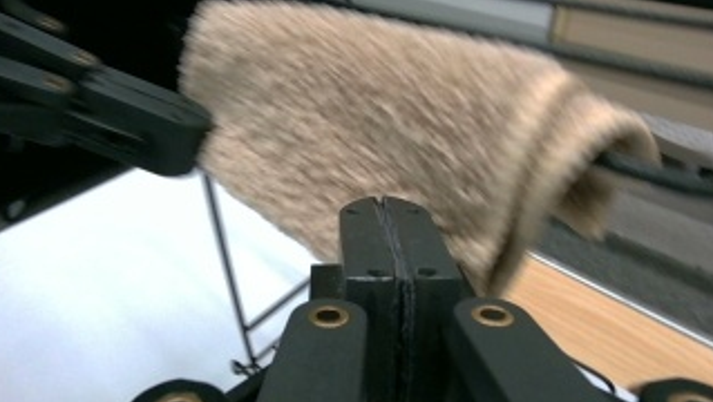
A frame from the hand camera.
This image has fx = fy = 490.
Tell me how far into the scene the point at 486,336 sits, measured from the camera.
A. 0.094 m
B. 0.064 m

B. 0.064 m

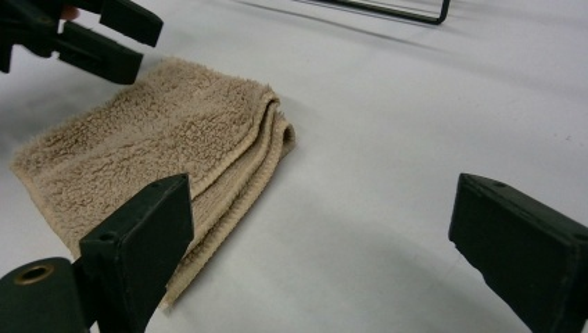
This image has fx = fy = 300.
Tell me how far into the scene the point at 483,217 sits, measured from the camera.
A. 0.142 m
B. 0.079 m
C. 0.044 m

B. 0.079 m

